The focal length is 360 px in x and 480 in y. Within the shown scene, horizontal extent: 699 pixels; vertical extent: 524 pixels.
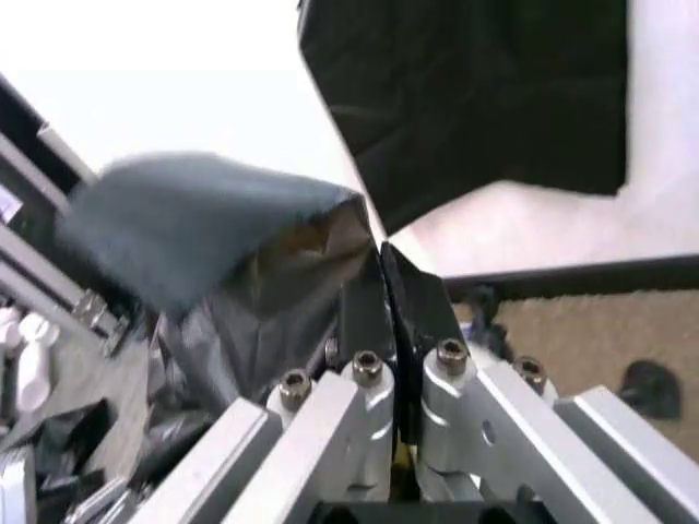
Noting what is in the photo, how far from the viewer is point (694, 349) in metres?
0.468

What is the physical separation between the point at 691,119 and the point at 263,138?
0.535m

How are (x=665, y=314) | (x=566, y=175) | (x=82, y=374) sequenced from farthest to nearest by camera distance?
1. (x=82, y=374)
2. (x=665, y=314)
3. (x=566, y=175)

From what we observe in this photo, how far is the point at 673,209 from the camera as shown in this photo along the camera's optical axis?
0.440m

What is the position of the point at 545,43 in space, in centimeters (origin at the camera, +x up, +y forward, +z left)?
(15.4, 32.8, -18.6)

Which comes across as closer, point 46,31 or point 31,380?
point 46,31

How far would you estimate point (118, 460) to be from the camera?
3.029 ft

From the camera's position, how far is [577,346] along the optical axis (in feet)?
1.765

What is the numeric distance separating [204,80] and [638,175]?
59.0 centimetres

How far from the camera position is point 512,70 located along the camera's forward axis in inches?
13.98

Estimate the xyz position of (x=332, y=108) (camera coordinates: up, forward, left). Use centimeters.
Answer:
(14.3, 43.6, 1.7)

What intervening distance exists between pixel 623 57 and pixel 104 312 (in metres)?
1.386

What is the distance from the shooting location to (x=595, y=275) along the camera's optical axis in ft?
1.757

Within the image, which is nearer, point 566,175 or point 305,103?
point 566,175

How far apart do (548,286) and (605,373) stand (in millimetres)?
123

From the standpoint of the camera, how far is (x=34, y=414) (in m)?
1.285

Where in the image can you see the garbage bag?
[240,285]

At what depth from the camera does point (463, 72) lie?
37.3 cm
